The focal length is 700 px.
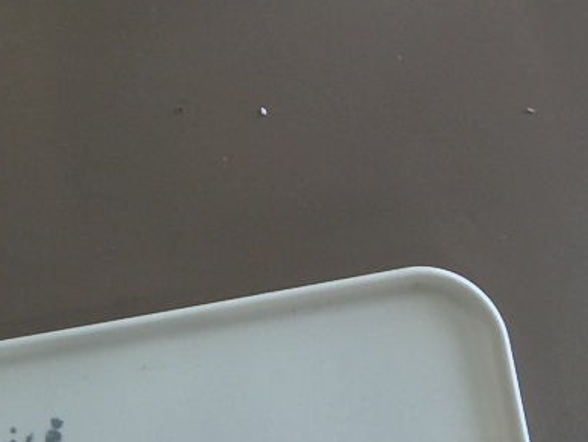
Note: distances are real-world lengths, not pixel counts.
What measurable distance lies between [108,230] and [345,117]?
115mm

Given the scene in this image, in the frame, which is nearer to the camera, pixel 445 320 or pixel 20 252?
pixel 445 320

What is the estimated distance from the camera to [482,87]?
0.293 meters

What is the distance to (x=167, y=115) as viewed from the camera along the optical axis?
31.0 centimetres

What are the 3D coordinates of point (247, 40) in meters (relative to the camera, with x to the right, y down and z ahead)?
(-0.021, -0.080, 0.306)

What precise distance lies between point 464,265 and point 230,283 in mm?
100

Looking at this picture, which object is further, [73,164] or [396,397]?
[73,164]

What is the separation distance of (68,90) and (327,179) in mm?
124

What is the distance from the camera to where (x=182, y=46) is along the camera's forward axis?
12.18 inches

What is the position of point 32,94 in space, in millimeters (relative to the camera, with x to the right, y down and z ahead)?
(-118, -57, 318)

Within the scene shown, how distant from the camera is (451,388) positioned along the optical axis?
0.291 m

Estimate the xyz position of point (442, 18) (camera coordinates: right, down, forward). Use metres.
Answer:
(0.064, -0.087, 0.295)

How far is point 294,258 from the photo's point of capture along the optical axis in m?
0.302

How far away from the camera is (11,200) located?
0.318m

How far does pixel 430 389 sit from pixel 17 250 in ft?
0.620

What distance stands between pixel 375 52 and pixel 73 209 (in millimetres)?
150

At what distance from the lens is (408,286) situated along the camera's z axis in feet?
0.954

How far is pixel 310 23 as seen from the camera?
302mm

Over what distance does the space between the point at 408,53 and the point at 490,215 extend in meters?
0.078

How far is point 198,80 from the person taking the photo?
30.8 cm
